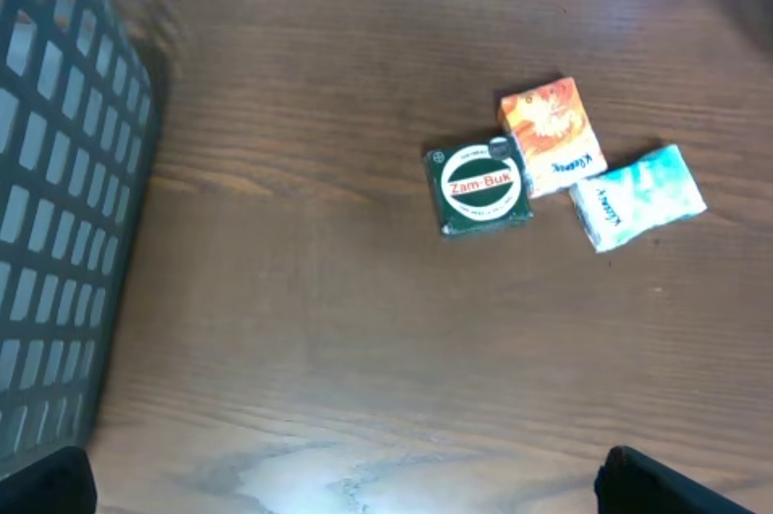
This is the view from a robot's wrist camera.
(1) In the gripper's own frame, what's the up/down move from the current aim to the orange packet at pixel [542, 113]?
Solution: Jog 2.2cm up.
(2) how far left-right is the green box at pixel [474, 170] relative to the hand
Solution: Close to 9.5cm right.
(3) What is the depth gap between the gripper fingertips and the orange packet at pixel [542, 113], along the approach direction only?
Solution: Looks like 31.9cm.
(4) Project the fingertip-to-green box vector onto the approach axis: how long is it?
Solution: 30.2cm from the fingertips.
